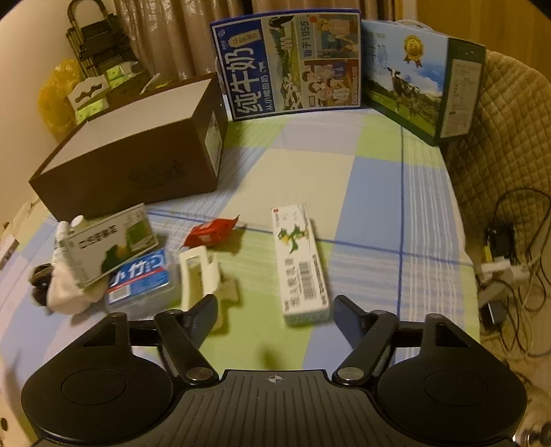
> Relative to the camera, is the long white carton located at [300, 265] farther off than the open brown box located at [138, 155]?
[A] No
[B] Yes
A
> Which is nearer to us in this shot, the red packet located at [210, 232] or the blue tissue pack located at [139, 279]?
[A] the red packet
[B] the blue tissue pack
B
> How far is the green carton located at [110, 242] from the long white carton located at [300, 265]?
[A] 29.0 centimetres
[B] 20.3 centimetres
B
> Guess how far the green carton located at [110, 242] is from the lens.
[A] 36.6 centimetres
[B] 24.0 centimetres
B
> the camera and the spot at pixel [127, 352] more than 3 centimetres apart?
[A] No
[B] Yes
B
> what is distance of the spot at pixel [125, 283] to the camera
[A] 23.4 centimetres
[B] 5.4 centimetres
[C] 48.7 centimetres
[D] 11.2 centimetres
A
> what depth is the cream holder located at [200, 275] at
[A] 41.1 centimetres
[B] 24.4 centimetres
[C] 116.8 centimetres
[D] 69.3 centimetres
B
